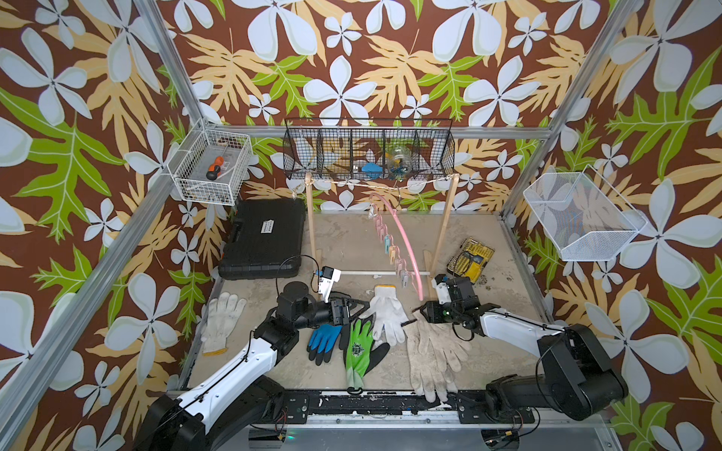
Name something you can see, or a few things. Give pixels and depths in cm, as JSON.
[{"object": "white cotton glove", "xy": [388, 314], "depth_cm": 92.2}, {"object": "green rubber glove", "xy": [361, 354], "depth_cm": 83.9}, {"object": "black base rail", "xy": [310, 407], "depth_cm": 76.0}, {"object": "yellow drill bit box", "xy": [467, 262], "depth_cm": 103.6}, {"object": "white glove", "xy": [223, 311], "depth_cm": 93.6}, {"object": "orange black screwdriver", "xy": [215, 171], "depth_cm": 81.3}]
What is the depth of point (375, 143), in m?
0.97
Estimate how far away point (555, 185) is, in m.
0.96
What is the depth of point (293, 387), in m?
0.80
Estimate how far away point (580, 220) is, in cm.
83.4
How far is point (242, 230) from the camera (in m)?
1.08
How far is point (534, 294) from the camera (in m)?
1.01
